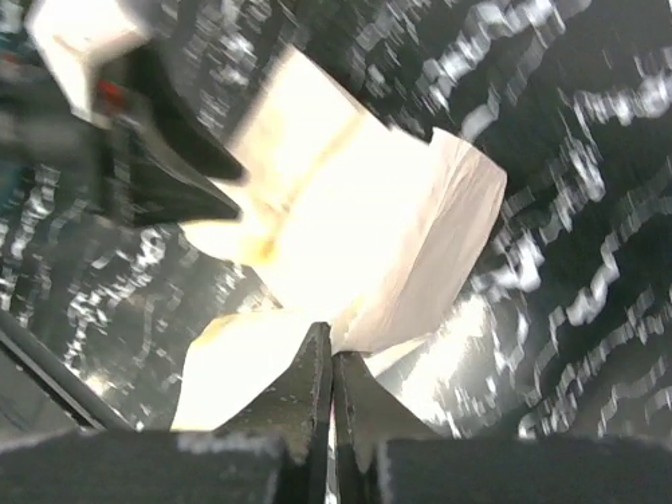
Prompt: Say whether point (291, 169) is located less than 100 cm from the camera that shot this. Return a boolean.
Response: true

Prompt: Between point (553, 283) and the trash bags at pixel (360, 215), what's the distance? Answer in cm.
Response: 16.2 cm

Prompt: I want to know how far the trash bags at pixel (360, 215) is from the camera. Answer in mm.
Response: 445 mm

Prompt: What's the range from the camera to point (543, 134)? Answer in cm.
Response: 39.6 cm

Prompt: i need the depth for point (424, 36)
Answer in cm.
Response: 42.8 cm

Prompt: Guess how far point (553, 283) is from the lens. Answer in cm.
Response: 39.4 cm

